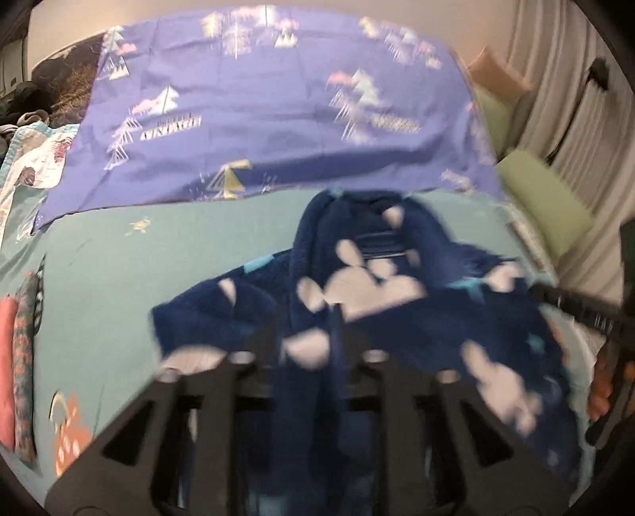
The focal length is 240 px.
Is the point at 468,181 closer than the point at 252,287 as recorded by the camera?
No

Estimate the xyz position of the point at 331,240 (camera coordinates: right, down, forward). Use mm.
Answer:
(20, -9, 209)

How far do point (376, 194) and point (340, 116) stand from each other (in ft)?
1.156

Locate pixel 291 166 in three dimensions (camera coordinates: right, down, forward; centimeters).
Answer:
(-3.2, -16.2, 44.7)

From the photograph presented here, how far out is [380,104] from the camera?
602mm

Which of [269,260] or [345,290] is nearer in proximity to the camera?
[345,290]

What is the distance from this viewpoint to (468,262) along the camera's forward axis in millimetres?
226

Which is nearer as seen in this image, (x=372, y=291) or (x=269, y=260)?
(x=372, y=291)

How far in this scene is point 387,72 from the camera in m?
0.635

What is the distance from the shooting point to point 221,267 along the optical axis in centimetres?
22.7

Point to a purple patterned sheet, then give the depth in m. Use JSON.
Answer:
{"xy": [257, 106], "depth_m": 0.504}

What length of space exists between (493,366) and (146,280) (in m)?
0.320

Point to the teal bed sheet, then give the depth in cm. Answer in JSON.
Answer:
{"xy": [119, 278], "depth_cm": 20.6}

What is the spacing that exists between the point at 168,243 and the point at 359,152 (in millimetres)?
432

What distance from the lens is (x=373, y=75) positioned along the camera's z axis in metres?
0.621

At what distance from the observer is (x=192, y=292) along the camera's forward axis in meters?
0.168

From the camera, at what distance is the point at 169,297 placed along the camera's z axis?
19.5 cm

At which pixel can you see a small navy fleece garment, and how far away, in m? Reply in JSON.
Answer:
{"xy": [397, 310], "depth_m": 0.167}

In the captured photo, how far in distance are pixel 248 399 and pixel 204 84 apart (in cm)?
74.2

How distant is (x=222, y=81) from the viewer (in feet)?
1.746
